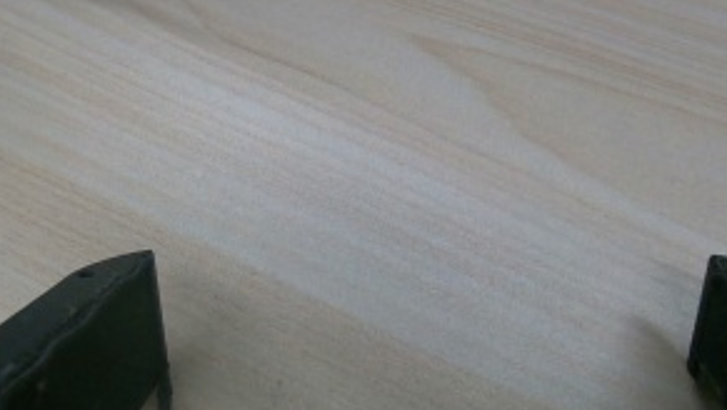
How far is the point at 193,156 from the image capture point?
12.0 cm

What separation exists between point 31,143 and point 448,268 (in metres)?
0.10

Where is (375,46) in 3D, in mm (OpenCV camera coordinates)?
(3, -39, 136)

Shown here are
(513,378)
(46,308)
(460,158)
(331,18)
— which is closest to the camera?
(46,308)

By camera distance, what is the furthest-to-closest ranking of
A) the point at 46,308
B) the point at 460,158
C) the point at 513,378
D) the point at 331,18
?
1. the point at 331,18
2. the point at 460,158
3. the point at 513,378
4. the point at 46,308

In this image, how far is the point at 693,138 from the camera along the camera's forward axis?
4.68 inches

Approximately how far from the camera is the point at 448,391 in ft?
0.31

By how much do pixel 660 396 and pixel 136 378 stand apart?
3.37 inches

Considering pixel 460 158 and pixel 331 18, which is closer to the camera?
pixel 460 158

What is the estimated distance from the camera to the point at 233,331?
0.10 meters

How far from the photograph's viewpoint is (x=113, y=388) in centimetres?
6.8

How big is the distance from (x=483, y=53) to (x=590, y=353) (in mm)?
75

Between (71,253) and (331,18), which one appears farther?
(331,18)

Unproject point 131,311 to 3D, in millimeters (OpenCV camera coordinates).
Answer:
(-31, 14, 72)

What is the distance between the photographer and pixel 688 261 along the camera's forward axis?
104mm

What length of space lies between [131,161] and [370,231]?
55mm

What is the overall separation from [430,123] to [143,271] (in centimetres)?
7.2

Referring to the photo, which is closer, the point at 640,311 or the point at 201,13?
the point at 640,311

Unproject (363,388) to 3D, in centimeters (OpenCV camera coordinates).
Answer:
(0.0, 3.2, 9.4)

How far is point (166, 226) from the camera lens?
112 mm

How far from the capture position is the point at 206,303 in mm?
103

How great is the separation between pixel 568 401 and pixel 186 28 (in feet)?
0.40

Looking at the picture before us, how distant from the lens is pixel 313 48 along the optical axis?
13.5cm
